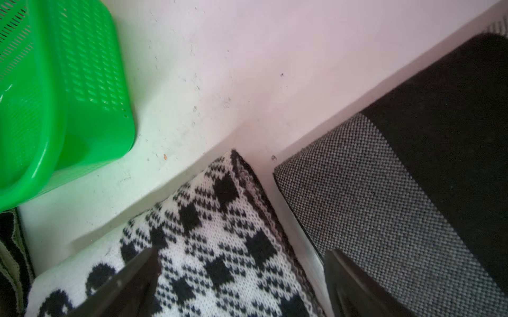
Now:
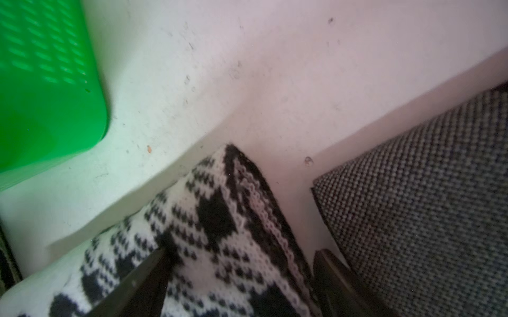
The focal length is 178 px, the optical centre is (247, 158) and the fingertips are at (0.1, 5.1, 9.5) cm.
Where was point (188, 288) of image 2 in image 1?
[203, 243]
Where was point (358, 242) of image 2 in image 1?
[298, 200]
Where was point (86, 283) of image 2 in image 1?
[125, 250]
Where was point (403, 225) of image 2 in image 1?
[320, 187]
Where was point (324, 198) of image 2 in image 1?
[278, 176]
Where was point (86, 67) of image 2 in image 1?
[124, 100]
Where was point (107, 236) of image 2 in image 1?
[141, 216]
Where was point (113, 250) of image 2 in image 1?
[148, 224]
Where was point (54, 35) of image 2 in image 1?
[108, 81]
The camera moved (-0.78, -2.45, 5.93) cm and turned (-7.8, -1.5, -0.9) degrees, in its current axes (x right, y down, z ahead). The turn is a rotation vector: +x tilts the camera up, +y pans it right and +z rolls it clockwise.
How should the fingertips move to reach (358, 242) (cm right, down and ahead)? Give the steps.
In image 1: (298, 200)
Lens distortion: small
Without the rotation = (298, 200) rotated by (7.8, 1.5, 0.9) degrees = (301, 176)
Parallax in y = 176 − 242 = -66 px
Pixels from centre = 176 − 158 = 18 px
Depth = (focal length × move down − pixels from centre × move ahead) ÷ parallax = (178 × (-2.45) − 18 × 5.93) ÷ (-66) = (-436.1 − 106.74) ÷ (-66) = -542.84 ÷ (-66) = 8.2 cm
Right of the camera ≈ 5.1 cm
Down from the camera ≈ 3.6 cm
From the fingertips = (right, down, depth) − fingertips = (5.1, 3.6, 8.2) − (0.1, 5.1, 9.5) = (5.0, -1.5, -1.3) cm
If I closed now, would that point be between the fingertips? no
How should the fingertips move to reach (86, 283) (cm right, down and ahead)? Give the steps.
In image 1: (125, 250)
Lens distortion: small
Without the rotation = (125, 250) rotated by (7.8, 1.5, 0.9) degrees = (137, 218)
Parallax in y = 218 − 283 = -65 px
Pixels from centre = 218 − 158 = 60 px
Depth = (focal length × move down − pixels from centre × move ahead) ÷ parallax = (178 × (-2.45) − 60 × 5.93) ÷ (-65) = (-436.1 − 355.8) ÷ (-65) = -791.9 ÷ (-65) = 12.2 cm
Right of the camera ≈ -11.0 cm
Down from the camera ≈ 8.0 cm
From the fingertips = (right, down, depth) − fingertips = (-11.0, 8.0, 12.2) − (0.1, 5.1, 9.5) = (-11.1, 2.9, 2.7) cm
If I closed now, would that point be between the fingertips? no
